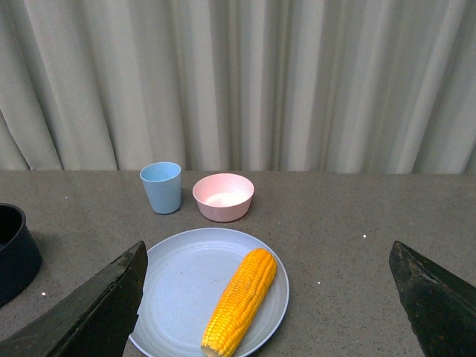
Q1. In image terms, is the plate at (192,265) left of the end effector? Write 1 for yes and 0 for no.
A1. 1

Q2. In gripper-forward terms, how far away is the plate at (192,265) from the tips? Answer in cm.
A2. about 25.7 centimeters

